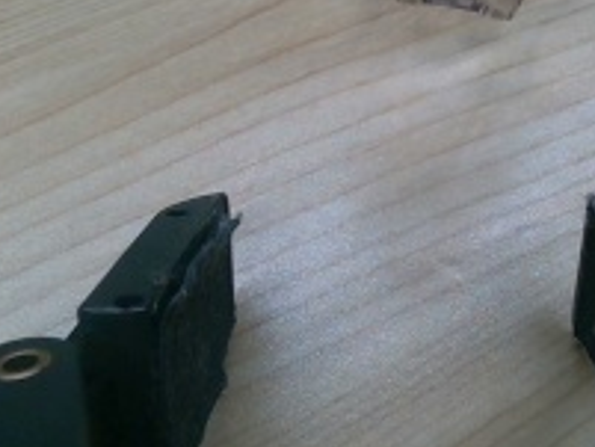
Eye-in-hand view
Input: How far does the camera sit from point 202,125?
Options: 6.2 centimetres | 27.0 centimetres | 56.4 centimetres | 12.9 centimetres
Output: 12.9 centimetres
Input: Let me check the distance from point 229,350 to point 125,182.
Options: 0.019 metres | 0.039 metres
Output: 0.039 metres
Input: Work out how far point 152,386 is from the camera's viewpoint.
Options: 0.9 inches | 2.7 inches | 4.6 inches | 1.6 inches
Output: 2.7 inches
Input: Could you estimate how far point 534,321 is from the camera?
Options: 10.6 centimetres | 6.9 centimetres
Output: 10.6 centimetres
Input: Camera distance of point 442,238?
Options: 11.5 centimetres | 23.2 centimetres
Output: 11.5 centimetres
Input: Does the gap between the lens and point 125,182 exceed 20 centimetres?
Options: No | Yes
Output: No
